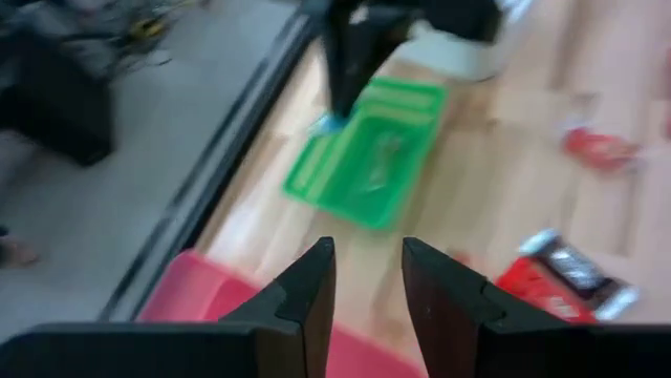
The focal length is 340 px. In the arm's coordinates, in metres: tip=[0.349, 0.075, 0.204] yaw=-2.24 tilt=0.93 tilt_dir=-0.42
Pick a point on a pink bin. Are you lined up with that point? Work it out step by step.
Pink bin: pixel (201, 292)
Going straight down, the gripper lands at: (430, 338)
Offset right in the image ≈ -0.235 m
Offset up in the image ≈ 0.055 m
Image right, in the arm's axes = (cos(yaw), sin(yaw)) = (cos(-2.24), sin(-2.24)) = (-0.620, -0.784)
Image up, in the arm's axes = (-sin(yaw), cos(yaw)) = (0.784, -0.620)
Move = offset right * image right + offset up * image up = -0.235 * (-0.620, -0.784) + 0.055 * (0.784, -0.620) = (0.189, 0.150) m
Target = tip + move = (0.349, 0.075) + (0.189, 0.150) = (0.538, 0.225) m
Distance to move = sqrt(0.189^2 + 0.150^2) = 0.241 m
Lined up (within 0.02 m)? 0.241 >= 0.02, so no
